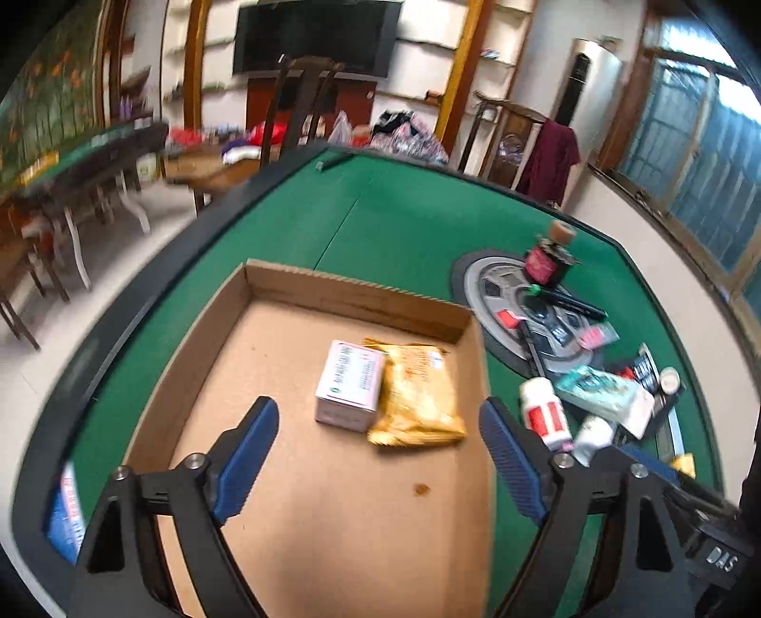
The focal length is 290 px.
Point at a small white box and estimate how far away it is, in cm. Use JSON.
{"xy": [347, 391], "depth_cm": 16.4}
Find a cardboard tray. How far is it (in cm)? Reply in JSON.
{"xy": [334, 531], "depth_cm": 13.7}
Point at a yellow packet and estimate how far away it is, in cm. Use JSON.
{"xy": [418, 402], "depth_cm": 17.9}
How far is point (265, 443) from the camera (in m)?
0.093
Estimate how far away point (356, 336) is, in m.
0.240
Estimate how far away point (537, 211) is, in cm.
57.7
